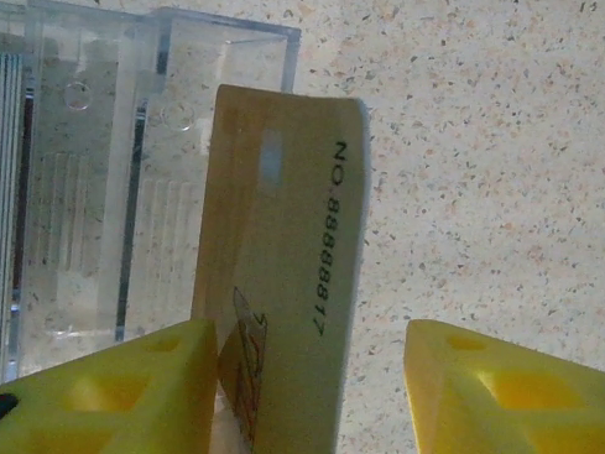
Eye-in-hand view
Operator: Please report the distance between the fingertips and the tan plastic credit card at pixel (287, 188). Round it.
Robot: 3 centimeters.
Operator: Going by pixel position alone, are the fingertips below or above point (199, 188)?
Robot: Below.
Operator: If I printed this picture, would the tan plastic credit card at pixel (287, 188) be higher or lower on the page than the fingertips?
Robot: Higher.
